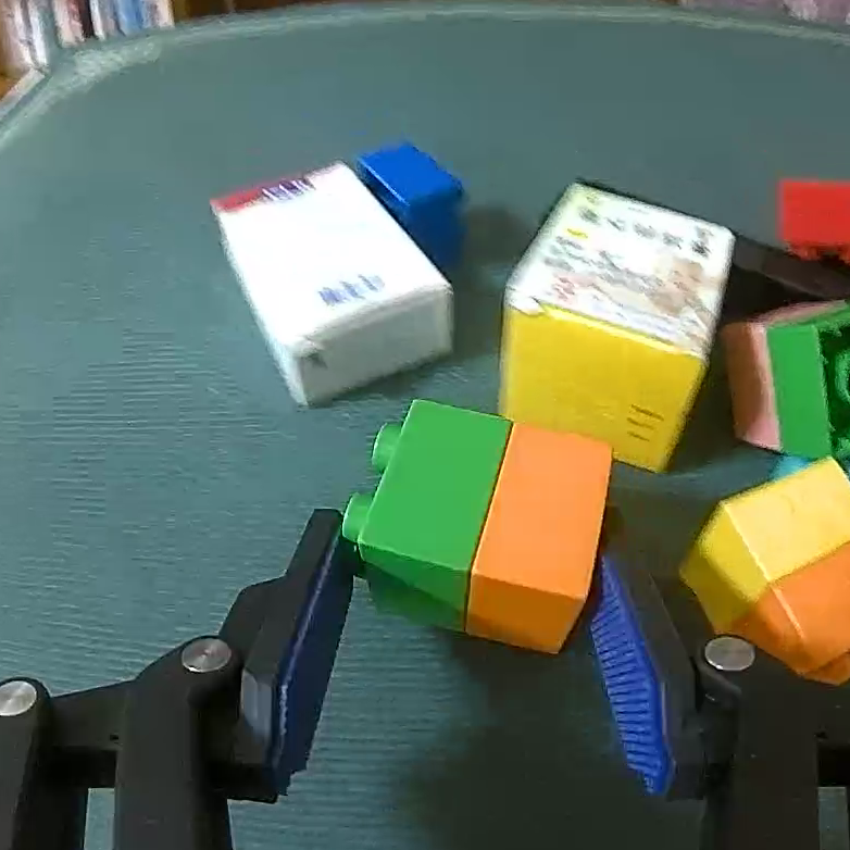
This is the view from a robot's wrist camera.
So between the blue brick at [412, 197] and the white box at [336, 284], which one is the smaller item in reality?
The blue brick
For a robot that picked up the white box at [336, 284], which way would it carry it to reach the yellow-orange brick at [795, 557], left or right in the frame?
Right
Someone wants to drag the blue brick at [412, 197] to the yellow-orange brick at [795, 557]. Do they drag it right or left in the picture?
Right
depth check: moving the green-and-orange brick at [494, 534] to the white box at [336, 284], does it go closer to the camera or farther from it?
Farther
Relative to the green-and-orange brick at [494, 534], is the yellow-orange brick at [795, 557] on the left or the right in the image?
Right
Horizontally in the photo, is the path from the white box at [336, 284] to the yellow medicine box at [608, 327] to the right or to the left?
Right
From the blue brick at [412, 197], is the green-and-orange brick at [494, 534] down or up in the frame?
Down
